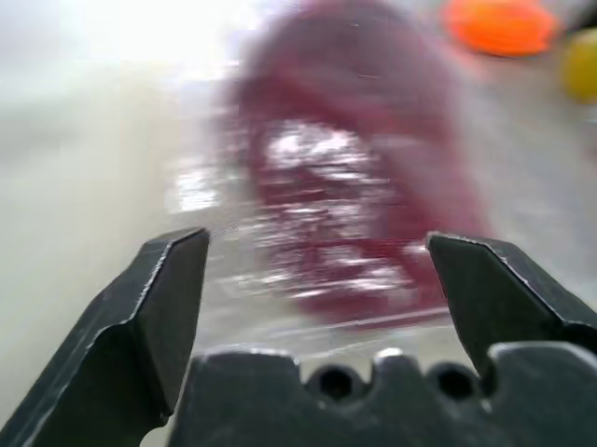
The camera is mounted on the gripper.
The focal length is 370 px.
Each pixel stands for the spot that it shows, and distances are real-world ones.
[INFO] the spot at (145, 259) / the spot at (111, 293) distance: 1.0 cm.
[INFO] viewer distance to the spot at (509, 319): 6.8 cm.
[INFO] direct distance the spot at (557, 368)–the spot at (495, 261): 2.5 cm.
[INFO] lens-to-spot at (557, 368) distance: 5.1 cm.
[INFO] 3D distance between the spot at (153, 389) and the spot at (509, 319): 6.6 cm.
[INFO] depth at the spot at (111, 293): 6.2 cm.
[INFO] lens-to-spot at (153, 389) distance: 6.3 cm.
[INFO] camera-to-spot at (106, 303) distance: 6.0 cm.
